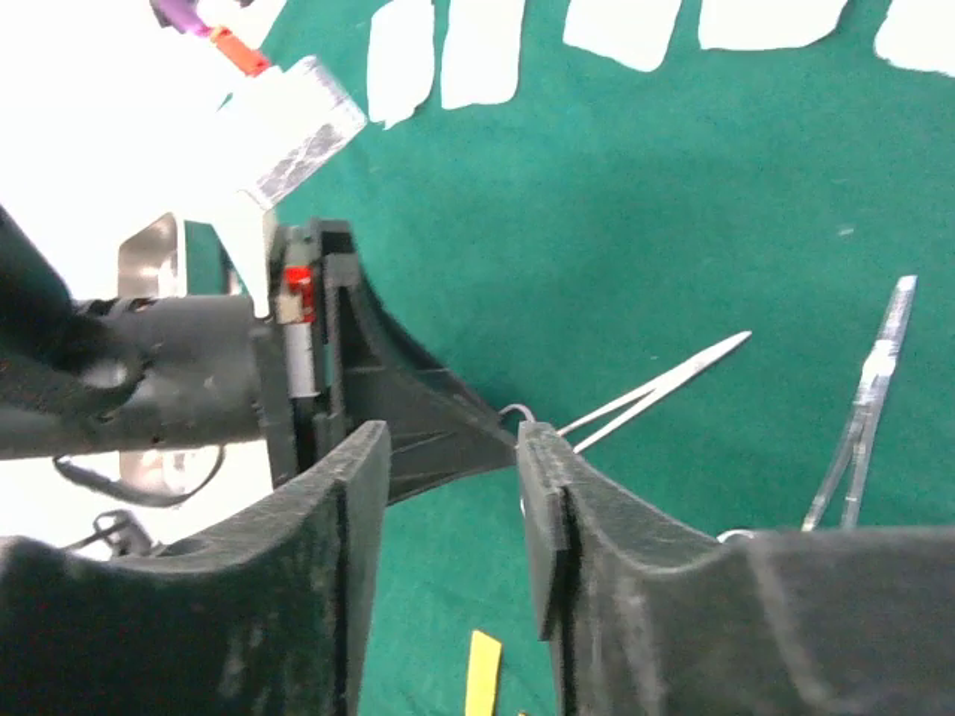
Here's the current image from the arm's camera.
The lateral correction needed for the scissors at pixel (857,440) is to the right.
Projected onto the approach axis, the distance from the fingertips to the scissors at pixel (857,440) comes to 1.9 centimeters.
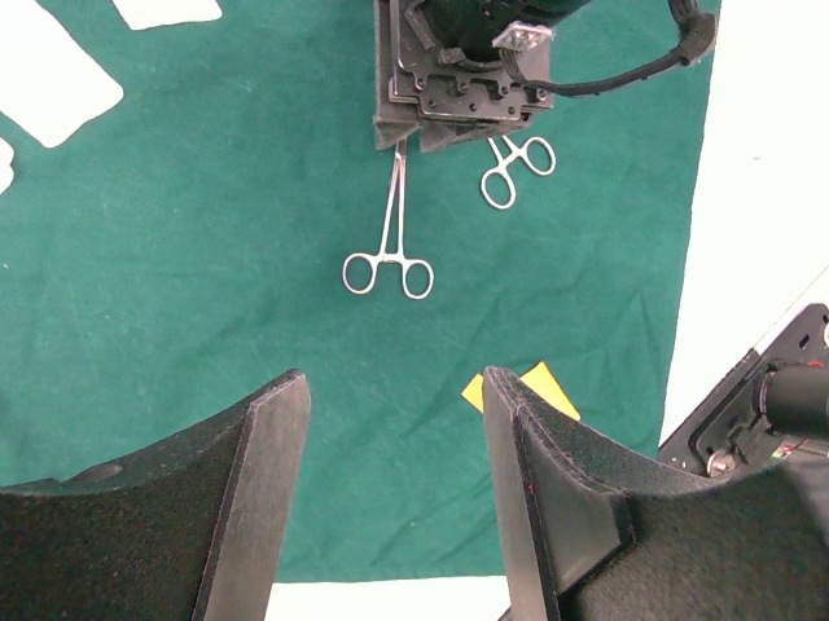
Projected onto the approach axis, the distance from the fingertips to the scissors at pixel (398,258) comes to 15.8 centimeters.
